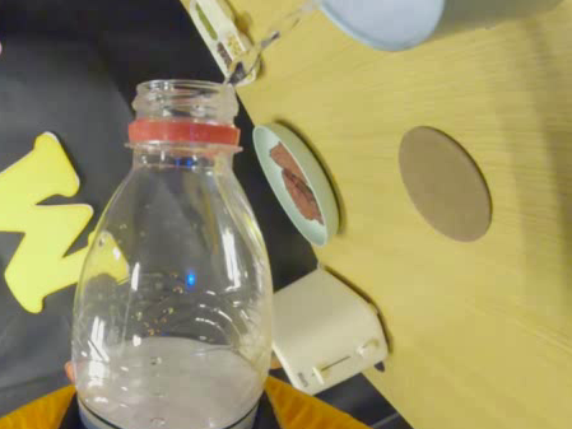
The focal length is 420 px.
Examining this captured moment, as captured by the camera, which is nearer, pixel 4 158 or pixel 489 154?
pixel 489 154

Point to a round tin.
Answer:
(298,182)

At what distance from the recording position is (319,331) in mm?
556

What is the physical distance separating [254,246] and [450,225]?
305 mm

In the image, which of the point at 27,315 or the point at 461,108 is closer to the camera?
the point at 461,108

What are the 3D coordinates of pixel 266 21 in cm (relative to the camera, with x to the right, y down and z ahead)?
(-0.7, -25.5, 43.8)

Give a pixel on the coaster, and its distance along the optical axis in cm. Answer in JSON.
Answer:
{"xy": [445, 185], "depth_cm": 34.0}

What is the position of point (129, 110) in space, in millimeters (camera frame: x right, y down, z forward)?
(-294, -237, 746)

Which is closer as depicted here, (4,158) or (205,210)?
(205,210)

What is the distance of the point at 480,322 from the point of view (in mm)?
394

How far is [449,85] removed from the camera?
10.50 inches

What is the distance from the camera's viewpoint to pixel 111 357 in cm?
9.0

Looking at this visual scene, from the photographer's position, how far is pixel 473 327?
41.3 cm

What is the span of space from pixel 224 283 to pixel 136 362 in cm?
3.1

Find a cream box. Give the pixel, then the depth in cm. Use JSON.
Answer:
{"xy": [328, 329], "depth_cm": 55.9}

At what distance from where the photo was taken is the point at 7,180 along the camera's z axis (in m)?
0.732

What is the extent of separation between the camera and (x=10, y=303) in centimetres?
79.1

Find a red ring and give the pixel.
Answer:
[184, 131]

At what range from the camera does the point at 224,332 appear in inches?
3.88

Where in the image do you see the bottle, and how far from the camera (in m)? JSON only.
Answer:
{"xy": [167, 318], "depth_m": 0.093}

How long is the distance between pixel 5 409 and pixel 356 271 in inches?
40.09

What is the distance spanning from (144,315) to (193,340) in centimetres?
1.4
